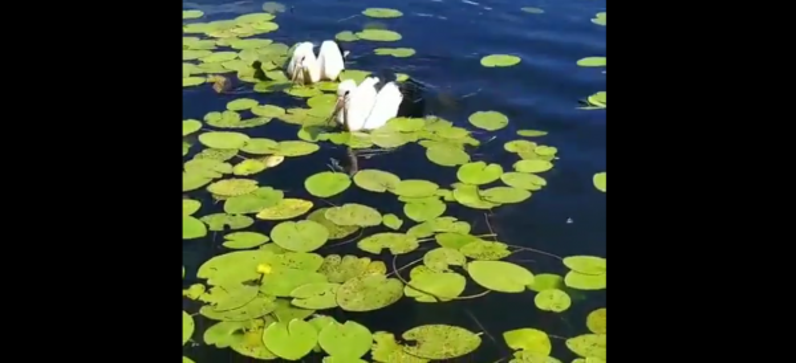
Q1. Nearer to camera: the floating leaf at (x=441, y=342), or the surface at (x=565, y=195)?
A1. The floating leaf at (x=441, y=342)

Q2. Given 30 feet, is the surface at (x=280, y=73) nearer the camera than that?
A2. Yep

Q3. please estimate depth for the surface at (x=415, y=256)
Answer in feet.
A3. 15.6 feet

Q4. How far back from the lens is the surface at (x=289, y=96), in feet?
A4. 19.9 feet

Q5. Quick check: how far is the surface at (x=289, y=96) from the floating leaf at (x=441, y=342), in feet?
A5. 6.8 feet

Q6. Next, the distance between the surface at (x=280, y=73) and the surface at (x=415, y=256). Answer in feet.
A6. 6.1 feet

